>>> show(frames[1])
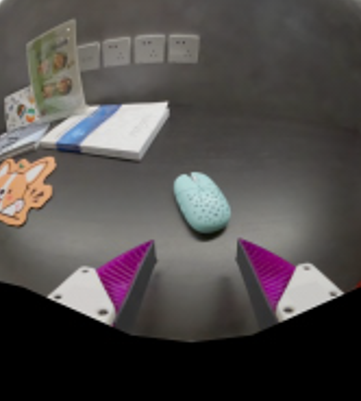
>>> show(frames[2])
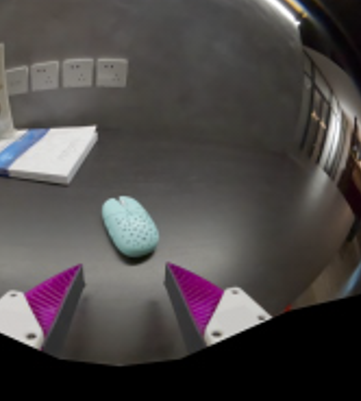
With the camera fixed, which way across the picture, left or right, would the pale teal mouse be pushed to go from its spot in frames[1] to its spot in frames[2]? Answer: Left.
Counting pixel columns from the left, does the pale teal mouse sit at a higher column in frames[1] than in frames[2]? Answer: Yes.
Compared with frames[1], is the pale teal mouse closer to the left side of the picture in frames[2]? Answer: Yes.
